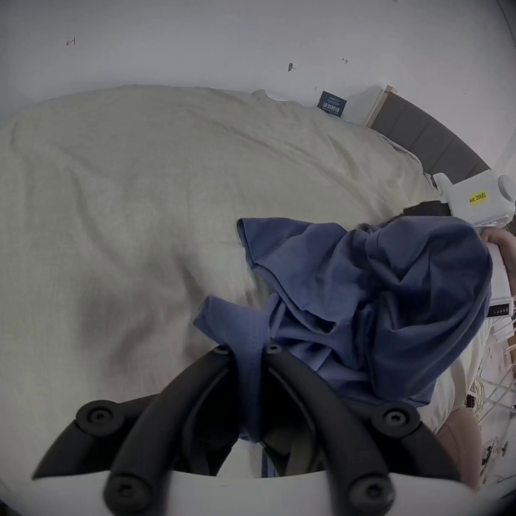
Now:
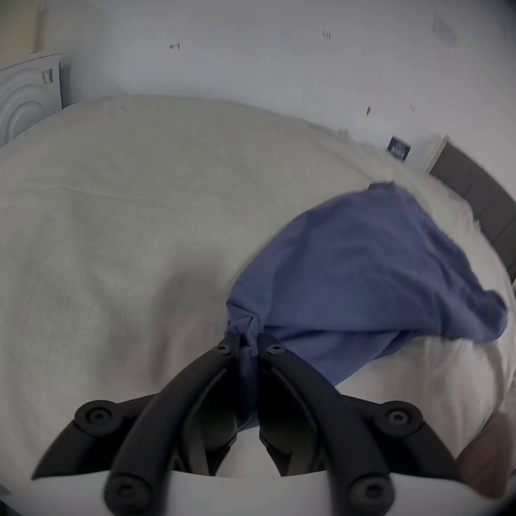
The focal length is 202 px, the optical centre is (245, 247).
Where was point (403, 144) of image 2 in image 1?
[337, 99]
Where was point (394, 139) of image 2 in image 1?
[325, 94]
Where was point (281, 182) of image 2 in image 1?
[98, 189]
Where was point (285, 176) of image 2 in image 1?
[110, 178]
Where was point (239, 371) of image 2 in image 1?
on the gripper
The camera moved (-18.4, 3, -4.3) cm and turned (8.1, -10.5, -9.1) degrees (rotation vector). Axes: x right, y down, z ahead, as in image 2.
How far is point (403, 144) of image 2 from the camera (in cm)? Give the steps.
Same point in image 1: (337, 99)
Lens distortion: too large to triangulate
Depth ≈ 87.0 cm
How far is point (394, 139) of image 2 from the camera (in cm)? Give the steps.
Same point in image 1: (325, 94)
Lens distortion: too large to triangulate
Depth ≈ 85.9 cm
